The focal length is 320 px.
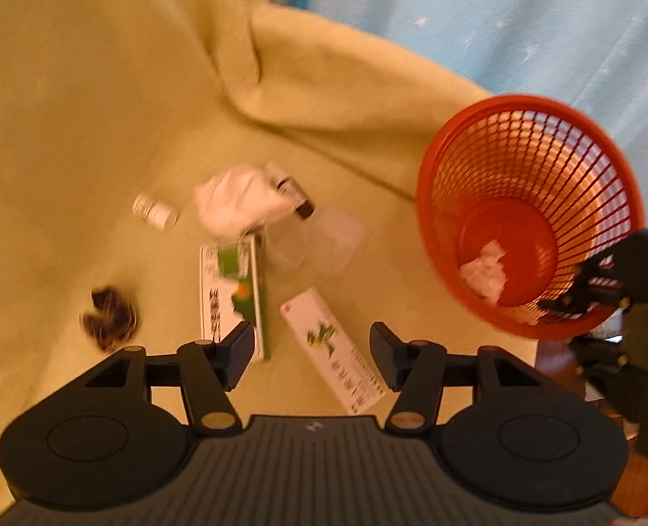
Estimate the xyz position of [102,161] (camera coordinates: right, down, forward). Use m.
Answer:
(-0.214, -0.099, 0.246)

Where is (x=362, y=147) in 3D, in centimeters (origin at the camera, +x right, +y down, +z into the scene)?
(4.9, -14.7, 39.0)

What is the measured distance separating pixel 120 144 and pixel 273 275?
20.9cm

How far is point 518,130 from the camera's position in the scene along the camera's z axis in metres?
0.257

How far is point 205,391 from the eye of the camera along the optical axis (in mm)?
72

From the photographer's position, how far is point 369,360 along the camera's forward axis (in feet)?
0.986

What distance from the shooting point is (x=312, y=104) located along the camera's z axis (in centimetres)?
36.8

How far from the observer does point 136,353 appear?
83mm

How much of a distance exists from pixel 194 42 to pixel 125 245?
0.747ft

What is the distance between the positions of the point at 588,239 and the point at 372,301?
263mm

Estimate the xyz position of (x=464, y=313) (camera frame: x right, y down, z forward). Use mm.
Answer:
(163, 58, 344)

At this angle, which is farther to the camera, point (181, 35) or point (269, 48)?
point (269, 48)

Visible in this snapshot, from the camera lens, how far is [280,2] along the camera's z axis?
336 mm

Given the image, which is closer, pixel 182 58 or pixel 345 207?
pixel 182 58

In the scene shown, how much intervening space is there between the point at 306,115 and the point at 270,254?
191 mm

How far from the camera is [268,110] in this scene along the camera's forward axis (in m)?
0.383

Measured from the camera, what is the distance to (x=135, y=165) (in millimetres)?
295

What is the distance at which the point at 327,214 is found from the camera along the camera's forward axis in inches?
14.06

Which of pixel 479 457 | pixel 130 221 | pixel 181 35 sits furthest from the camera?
pixel 130 221

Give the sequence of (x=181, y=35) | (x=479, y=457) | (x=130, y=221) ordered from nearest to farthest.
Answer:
(x=479, y=457) → (x=181, y=35) → (x=130, y=221)

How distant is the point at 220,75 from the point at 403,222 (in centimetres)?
28.4

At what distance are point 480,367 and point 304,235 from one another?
0.275m

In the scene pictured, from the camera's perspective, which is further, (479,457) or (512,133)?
(512,133)
